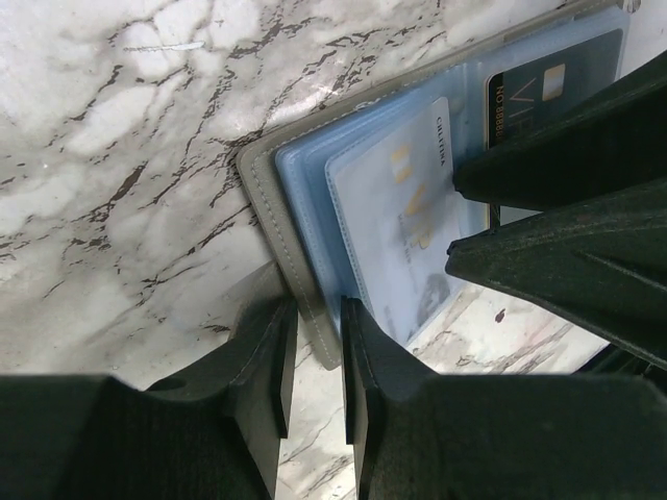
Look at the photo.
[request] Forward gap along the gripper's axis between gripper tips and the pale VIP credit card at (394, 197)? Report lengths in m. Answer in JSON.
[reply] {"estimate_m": 0.02}
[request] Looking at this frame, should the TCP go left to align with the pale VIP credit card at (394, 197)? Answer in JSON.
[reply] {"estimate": false}
